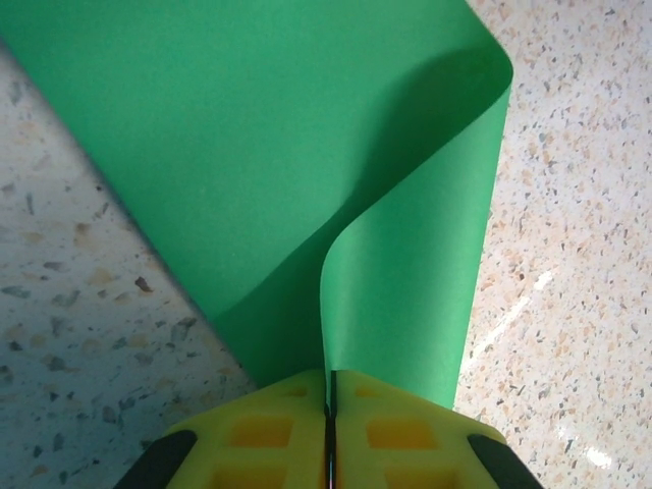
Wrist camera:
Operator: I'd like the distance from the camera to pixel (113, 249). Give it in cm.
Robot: 7.5
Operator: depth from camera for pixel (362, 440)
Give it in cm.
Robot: 6.0
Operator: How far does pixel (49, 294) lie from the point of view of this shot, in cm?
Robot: 7.1
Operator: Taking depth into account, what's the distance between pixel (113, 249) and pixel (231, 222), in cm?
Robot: 2.3
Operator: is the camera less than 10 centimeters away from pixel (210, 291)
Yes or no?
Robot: yes
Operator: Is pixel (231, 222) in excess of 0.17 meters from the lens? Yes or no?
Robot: no
